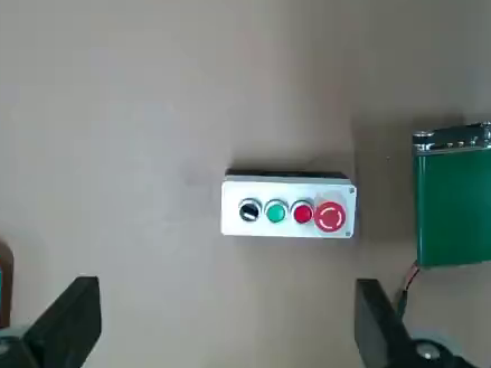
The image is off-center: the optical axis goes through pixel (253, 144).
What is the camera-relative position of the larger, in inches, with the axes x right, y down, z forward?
(3.7, 3.5, 21.0)
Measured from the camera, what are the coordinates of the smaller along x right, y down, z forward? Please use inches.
(2.4, 3.3, 21.3)
